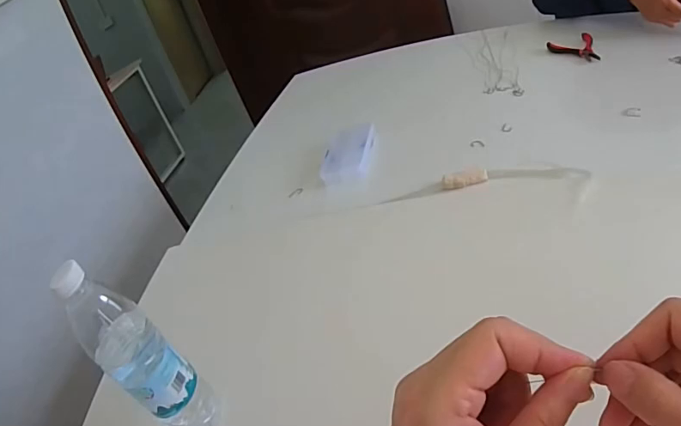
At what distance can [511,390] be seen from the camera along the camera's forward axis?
0.21m

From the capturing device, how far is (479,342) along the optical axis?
0.20 meters

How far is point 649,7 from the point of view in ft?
2.45

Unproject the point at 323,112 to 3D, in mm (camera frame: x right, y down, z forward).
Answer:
(-35, -176, 924)

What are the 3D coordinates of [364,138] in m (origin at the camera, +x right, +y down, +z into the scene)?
(0.033, -0.111, 0.789)

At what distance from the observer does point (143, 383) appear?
0.42 metres

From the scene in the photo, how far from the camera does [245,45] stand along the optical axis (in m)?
1.84

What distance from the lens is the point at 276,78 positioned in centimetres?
186.3

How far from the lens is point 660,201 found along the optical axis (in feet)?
1.52

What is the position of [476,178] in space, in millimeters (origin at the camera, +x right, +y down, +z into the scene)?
(160, -42, 614)

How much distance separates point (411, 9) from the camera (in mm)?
1657

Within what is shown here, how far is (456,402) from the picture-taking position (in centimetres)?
18.9
